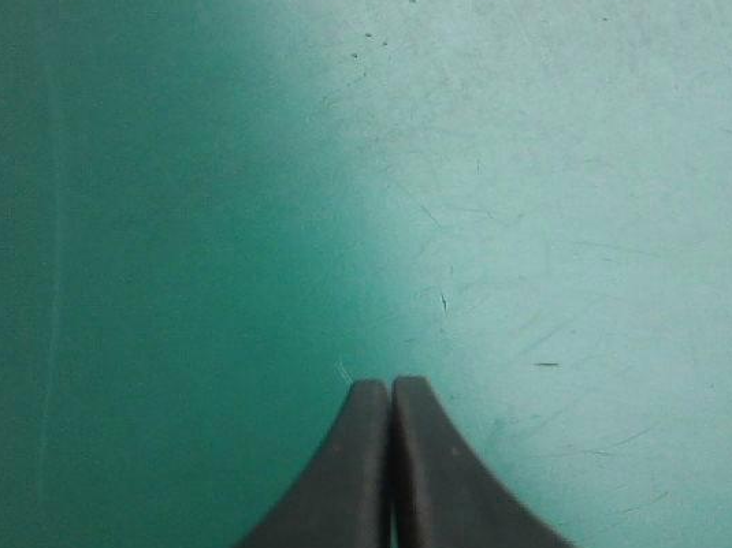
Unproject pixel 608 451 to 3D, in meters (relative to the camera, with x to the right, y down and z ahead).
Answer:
(0.098, 0.072, 0.276)

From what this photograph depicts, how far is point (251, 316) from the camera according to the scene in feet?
1.025

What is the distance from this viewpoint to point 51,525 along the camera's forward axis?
0.300m

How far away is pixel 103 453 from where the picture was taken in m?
0.306

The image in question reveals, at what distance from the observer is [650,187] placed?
30.1 centimetres

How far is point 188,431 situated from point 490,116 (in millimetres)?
200

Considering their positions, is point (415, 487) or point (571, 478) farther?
point (571, 478)

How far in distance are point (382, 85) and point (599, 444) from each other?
0.194m

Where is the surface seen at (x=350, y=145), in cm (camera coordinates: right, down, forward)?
(-0.7, -6.3, 32.8)

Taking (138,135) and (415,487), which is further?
(138,135)

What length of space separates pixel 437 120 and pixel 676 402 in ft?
0.538

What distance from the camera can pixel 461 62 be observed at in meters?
0.331

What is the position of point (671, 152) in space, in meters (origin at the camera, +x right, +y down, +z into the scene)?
(0.138, -0.055, 0.304)

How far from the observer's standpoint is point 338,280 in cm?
31.1

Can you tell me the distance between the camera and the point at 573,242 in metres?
0.300

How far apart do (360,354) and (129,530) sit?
0.400 ft

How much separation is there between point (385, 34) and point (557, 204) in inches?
4.88

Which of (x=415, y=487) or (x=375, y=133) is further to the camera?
(x=375, y=133)

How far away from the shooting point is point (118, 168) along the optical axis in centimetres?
34.2

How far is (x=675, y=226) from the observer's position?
0.295m

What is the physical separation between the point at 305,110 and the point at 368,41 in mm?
48
